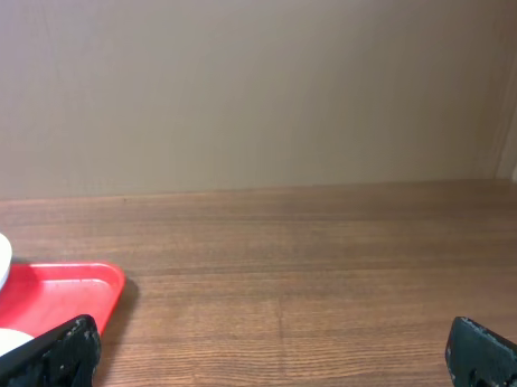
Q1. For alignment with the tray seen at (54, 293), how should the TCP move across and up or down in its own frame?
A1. left 0.233m / down 0.177m

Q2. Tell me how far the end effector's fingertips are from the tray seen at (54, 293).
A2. 0.373m

